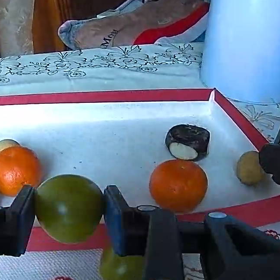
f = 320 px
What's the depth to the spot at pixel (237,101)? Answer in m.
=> It's 0.444m away.
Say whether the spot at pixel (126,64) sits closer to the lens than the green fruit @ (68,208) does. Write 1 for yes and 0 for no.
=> 0
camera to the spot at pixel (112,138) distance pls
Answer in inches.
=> Around 13.2in.
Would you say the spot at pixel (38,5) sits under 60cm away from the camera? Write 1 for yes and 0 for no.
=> 0
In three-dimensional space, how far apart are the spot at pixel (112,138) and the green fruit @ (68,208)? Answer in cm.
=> Roughly 20.2cm in a straight line.
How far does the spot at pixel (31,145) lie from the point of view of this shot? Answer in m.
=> 0.313m, roughly.
